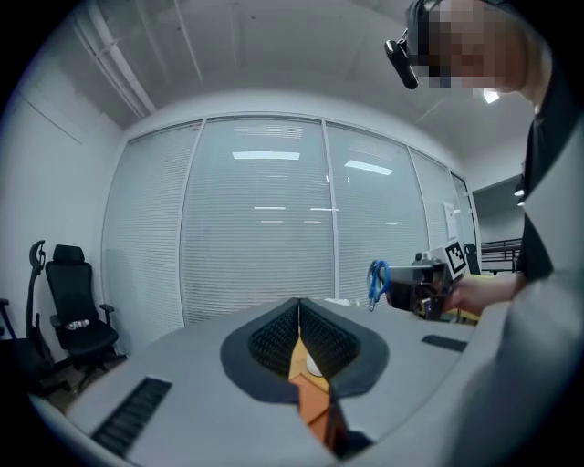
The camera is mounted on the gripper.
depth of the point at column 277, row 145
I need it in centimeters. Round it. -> 100 cm
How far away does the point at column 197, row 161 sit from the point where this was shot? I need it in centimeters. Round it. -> 89 cm
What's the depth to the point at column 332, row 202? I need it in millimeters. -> 986 mm
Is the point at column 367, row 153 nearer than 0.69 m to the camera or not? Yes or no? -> no
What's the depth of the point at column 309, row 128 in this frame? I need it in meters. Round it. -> 1.07 m
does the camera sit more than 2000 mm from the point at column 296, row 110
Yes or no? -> no
